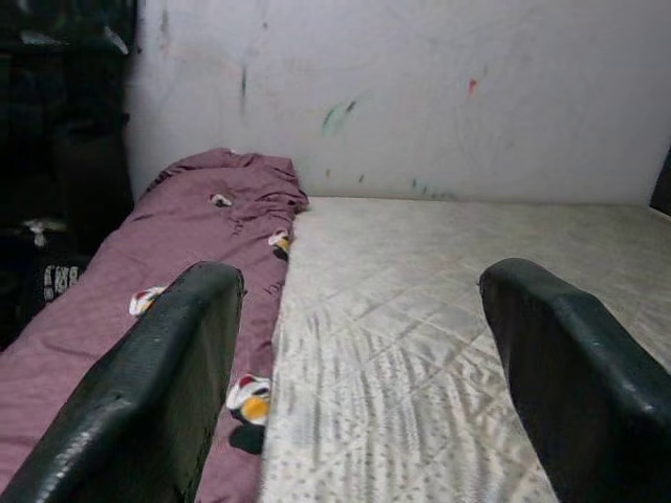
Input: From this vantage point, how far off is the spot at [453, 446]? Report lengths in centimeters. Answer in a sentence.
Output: The spot at [453, 446] lies at roughly 57.1 centimeters from the camera.
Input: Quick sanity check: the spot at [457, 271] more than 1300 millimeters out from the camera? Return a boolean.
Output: false
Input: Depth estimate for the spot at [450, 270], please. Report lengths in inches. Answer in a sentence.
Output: The distance from the camera to the spot at [450, 270] is 39.9 inches.
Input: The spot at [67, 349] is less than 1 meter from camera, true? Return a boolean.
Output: true
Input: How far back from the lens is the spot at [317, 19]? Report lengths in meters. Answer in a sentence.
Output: The spot at [317, 19] sits 1.252 meters from the camera.
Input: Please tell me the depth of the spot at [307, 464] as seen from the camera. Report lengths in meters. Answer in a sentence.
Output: The estimated depth of the spot at [307, 464] from the camera is 0.539 meters.
